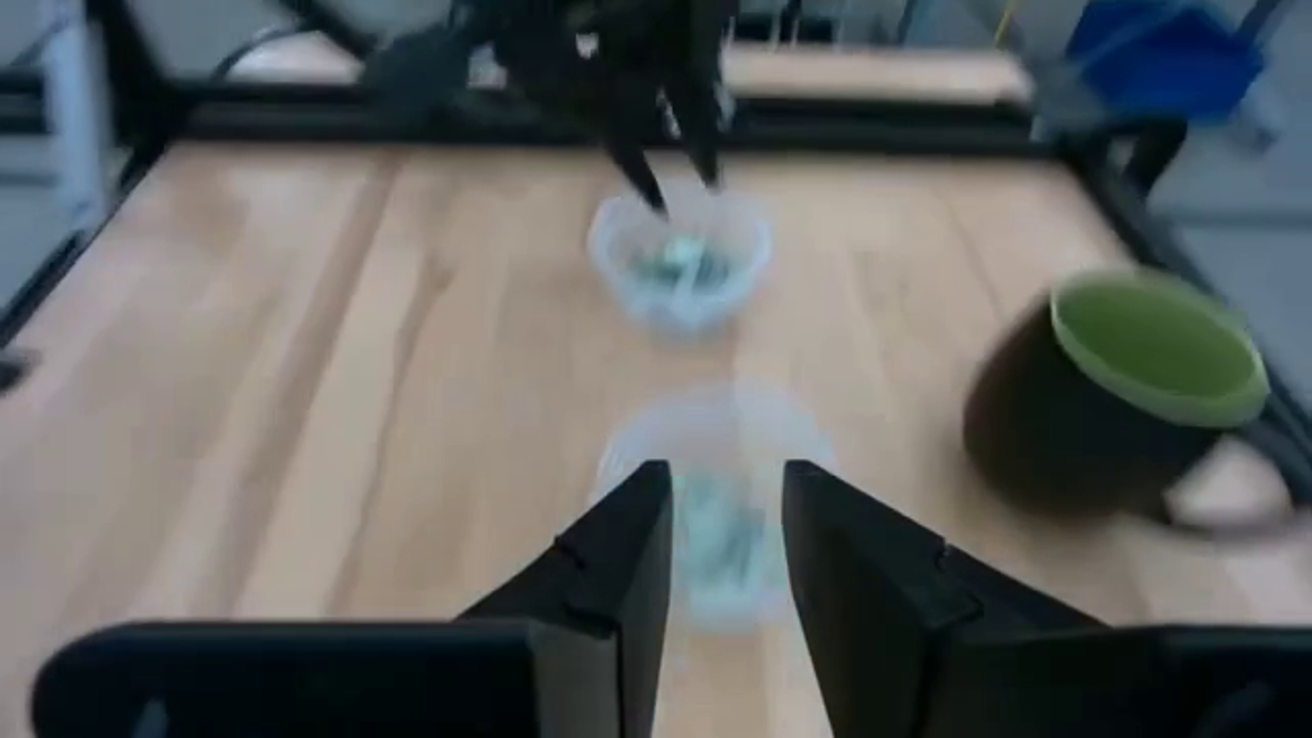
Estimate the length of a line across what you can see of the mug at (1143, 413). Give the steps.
Real span: about 10.9 cm
Edges: (1130, 509), (1163, 276)
Apparent span = sqrt((1163 - 1130)^2 + (509 - 276)^2) = 235 px
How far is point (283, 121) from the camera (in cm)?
50.5
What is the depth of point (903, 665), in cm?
6.4
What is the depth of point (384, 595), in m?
0.30
